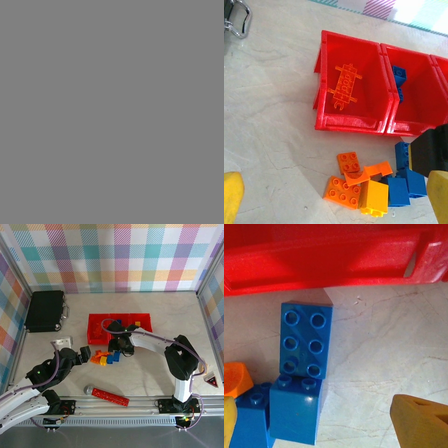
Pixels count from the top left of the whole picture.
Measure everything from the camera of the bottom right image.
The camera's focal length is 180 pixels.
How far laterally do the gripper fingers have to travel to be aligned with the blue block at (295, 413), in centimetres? 1.0 centimetres left, more or less.
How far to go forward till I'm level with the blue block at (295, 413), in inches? Around 0.6 inches to go.
